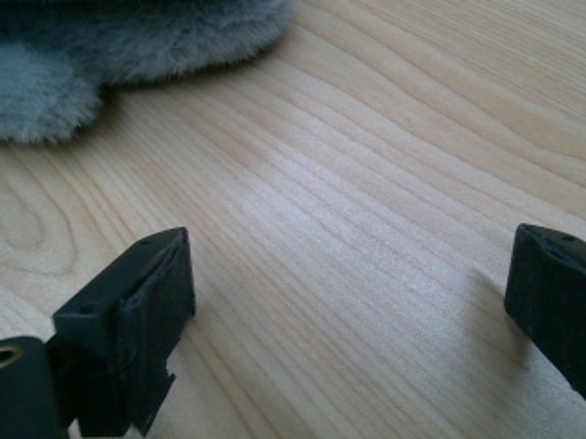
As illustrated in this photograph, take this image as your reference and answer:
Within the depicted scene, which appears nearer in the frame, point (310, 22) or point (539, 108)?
point (539, 108)

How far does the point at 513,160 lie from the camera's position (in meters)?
0.12

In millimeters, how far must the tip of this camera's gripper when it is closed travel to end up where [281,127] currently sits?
47

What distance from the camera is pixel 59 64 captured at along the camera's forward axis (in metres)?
0.12

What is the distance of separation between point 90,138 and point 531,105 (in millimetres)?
147

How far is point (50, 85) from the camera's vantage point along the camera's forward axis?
0.12 m

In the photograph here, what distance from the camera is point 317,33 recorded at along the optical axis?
0.15 m

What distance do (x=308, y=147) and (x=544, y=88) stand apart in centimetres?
8.7

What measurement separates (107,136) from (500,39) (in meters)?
0.15

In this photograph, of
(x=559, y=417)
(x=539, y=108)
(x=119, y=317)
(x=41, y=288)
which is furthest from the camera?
(x=539, y=108)

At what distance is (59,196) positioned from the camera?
4.76 inches

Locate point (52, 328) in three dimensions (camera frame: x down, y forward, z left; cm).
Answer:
(2.7, 10.2, 6.0)

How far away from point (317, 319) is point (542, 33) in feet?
0.46

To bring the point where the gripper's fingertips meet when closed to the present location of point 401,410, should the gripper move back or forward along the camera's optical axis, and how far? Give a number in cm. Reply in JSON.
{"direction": "back", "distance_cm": 2.2}

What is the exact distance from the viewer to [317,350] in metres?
0.10

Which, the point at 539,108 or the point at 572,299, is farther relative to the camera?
the point at 539,108

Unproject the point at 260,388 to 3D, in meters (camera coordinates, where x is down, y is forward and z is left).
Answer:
(0.040, 0.093, 0.007)

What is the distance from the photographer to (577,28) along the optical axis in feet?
0.49

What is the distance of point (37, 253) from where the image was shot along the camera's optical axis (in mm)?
112

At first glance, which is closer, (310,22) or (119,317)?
(119,317)

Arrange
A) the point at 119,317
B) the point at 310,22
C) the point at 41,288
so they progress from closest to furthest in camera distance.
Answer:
the point at 119,317, the point at 41,288, the point at 310,22

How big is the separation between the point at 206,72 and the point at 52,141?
0.182ft

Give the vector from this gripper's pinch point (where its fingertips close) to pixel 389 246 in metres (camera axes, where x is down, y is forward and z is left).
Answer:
(-0.001, -0.003, -0.012)

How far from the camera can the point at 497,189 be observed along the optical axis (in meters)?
0.12

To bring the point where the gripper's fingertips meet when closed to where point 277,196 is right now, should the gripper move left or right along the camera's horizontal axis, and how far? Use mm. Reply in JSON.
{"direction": "left", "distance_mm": 19}

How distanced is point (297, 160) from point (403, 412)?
0.247ft

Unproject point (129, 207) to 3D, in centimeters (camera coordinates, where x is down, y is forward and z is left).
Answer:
(-0.3, 11.8, 4.8)
